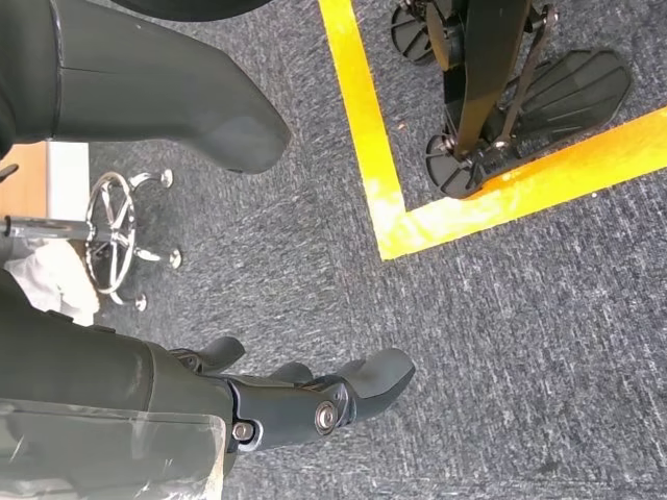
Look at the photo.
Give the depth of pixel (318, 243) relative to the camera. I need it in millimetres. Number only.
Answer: 885
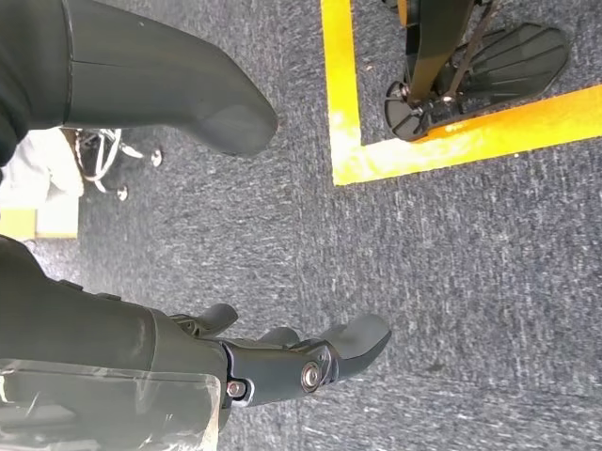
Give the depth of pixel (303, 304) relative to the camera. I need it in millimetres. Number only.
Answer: 857
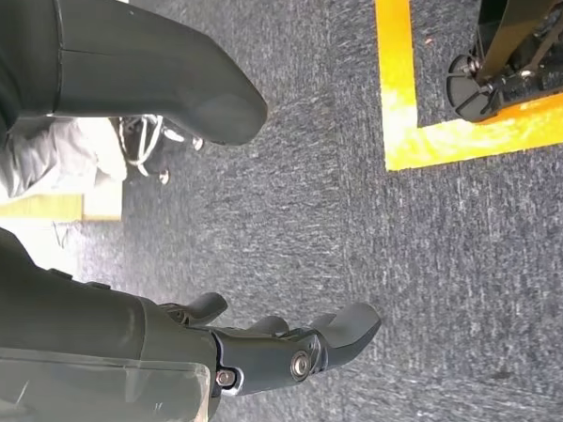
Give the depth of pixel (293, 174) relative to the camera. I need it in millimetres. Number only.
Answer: 933
